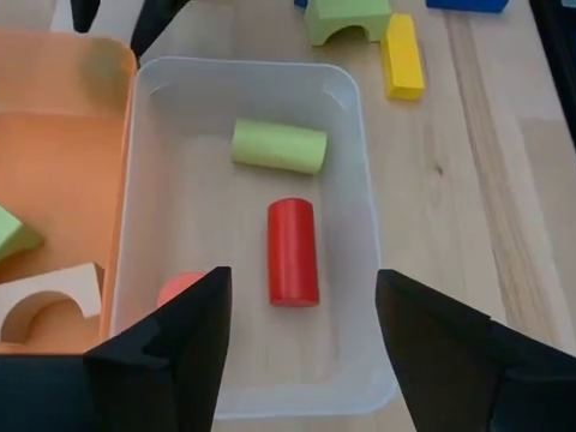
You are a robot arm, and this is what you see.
Trimming the image upward from its lower edge, which of the tan arch or the pale green cylinder at pixel (x=280, y=147) is the first to be trimmed off? -> the tan arch
Suppose the pale green cylinder at pixel (x=280, y=147) leans over sideways onto the tan arch. Which side of the pale green cylinder at pixel (x=280, y=147) should be propped, right or left, camera's view? -> left
Shifting the tan arch which way, right or left in the camera view, would widen the horizontal gap between it and the pale green cylinder at pixel (x=280, y=147)? -> left
